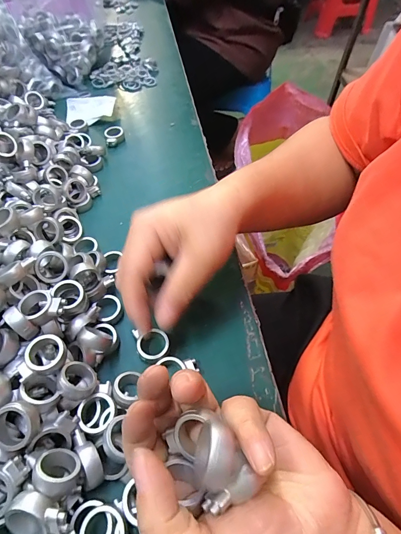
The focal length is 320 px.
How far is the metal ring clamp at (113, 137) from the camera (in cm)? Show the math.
Endpoints: (114, 125), (114, 147)
True size ≈ 2.8 cm
Apparent size = 147 - 125 = 22 px
Distance from the camera = focal length · true size / apparent size = 320 · 2.8 / 22 = 40.7 cm
